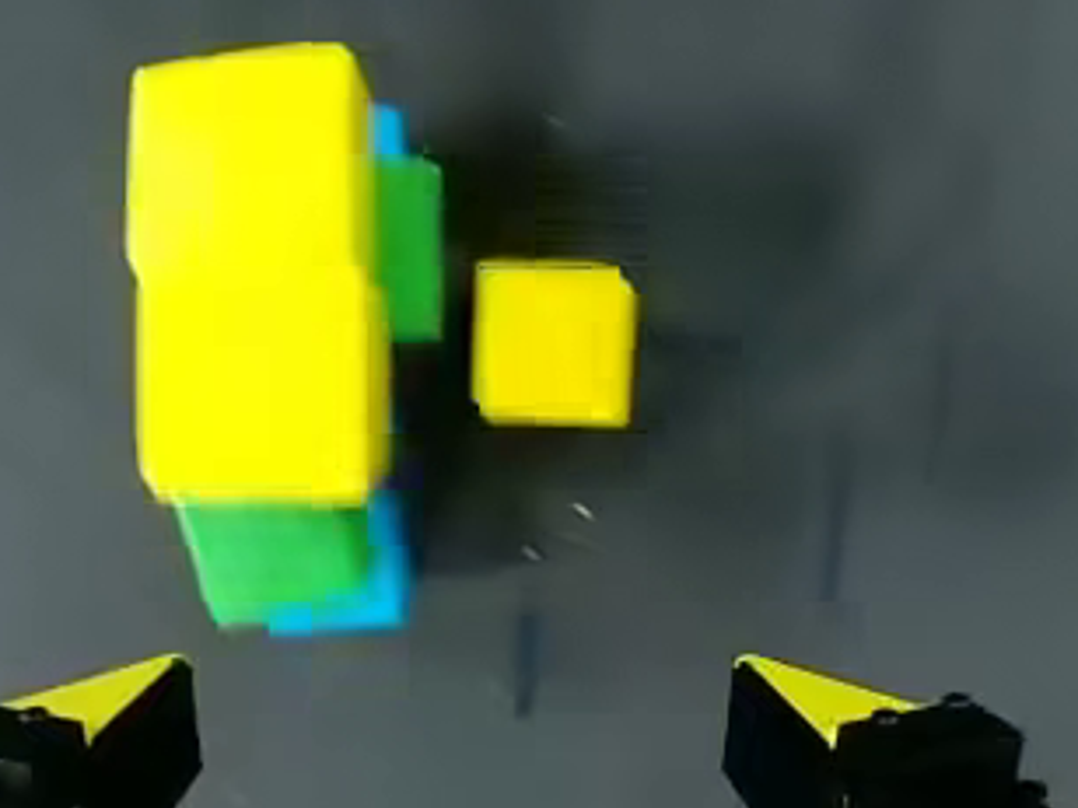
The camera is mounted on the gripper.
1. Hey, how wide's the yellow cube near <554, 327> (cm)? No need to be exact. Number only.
3
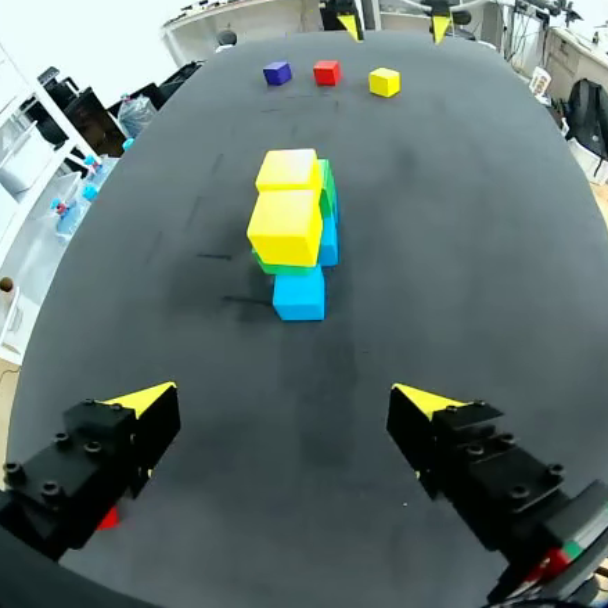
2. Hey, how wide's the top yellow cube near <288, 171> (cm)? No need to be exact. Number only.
3
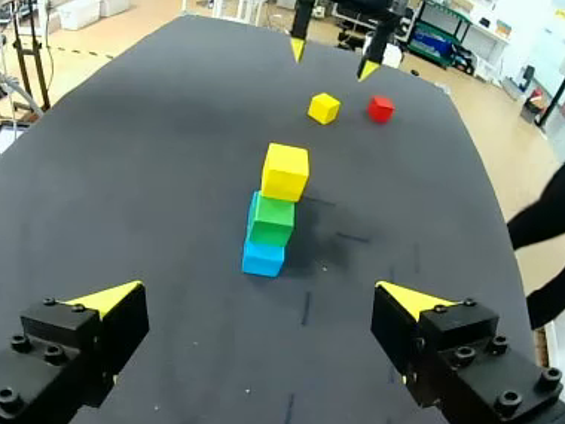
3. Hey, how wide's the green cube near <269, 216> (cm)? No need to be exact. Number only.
3
